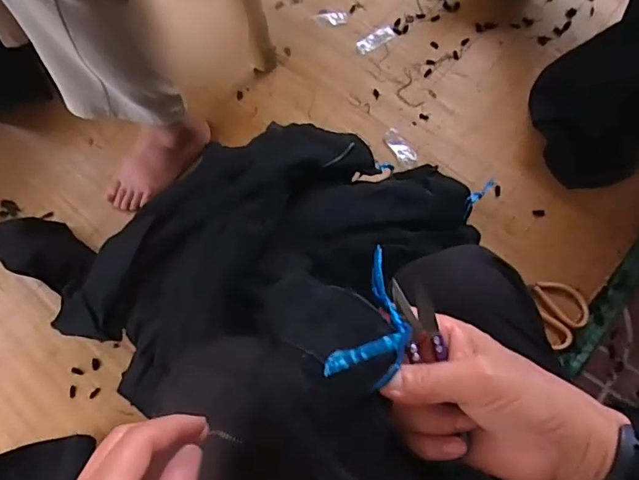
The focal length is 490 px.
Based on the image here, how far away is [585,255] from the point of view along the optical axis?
81.7 centimetres

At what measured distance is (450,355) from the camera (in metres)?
0.273

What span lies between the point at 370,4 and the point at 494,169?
455mm

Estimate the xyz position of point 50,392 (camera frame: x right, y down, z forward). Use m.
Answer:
(-0.444, 0.250, 0.809)

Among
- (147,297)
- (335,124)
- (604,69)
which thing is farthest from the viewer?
(335,124)

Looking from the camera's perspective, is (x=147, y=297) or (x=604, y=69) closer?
(x=147, y=297)

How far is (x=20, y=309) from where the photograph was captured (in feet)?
2.858

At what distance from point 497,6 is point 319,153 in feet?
1.887

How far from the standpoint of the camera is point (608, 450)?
0.245 meters

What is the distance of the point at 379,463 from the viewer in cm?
24.8

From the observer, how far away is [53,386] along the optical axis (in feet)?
2.662

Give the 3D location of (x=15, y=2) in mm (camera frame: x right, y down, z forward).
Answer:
(-403, -315, 651)

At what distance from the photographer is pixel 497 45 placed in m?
0.996

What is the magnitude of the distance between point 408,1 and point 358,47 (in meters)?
0.163

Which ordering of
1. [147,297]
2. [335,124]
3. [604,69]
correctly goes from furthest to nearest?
[335,124]
[604,69]
[147,297]

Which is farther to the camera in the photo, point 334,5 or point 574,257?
point 334,5

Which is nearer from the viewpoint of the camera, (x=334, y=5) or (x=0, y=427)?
(x=0, y=427)

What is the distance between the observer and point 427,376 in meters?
0.251

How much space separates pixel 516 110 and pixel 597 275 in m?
0.338

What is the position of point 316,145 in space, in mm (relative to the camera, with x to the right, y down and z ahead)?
(-5, -150, 783)

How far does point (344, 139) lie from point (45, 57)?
1.525ft

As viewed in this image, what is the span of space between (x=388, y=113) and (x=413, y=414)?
0.771 m

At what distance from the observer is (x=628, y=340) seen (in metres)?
0.786
